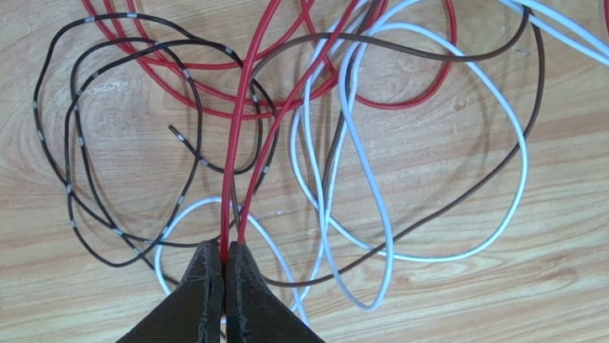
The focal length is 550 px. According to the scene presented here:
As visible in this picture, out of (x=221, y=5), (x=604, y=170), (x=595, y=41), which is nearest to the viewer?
(x=221, y=5)

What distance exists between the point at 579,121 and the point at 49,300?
0.224 m

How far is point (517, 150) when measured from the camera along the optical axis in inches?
8.91

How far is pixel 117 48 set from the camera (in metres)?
0.185

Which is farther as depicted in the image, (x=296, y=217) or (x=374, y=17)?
(x=296, y=217)

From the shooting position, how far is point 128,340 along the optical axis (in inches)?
3.20

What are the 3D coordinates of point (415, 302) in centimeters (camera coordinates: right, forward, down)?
(4.7, 24.5, 5.7)

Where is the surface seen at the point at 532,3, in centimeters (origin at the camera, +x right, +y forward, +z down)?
(7.5, 19.7, -5.6)

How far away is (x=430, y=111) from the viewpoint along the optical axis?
0.708 feet

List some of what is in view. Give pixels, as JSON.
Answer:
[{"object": "red cable", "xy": [235, 128]}]

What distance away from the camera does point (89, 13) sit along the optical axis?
17.9 centimetres

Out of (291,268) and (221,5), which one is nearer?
(221,5)

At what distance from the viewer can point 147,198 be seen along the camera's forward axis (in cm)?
20.5

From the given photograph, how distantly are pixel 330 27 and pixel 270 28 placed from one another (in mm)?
21

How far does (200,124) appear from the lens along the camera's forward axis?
0.198 m

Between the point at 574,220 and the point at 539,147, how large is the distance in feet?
0.129

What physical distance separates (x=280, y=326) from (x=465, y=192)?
15.8 cm

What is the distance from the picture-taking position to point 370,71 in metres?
0.206
